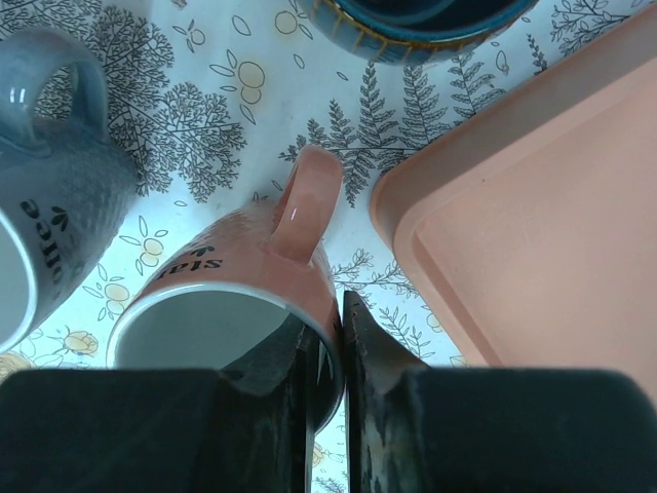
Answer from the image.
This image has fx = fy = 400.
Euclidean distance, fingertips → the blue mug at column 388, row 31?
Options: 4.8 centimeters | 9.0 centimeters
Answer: 9.0 centimeters
